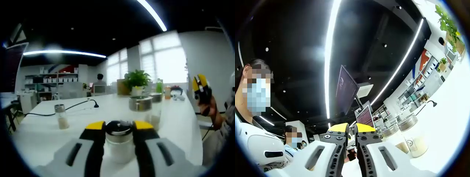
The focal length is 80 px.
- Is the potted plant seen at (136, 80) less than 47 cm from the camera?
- nope
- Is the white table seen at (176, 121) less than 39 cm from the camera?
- yep
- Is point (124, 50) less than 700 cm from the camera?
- yep
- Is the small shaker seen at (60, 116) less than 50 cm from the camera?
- yep
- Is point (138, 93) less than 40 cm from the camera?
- nope
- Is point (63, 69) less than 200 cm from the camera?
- nope
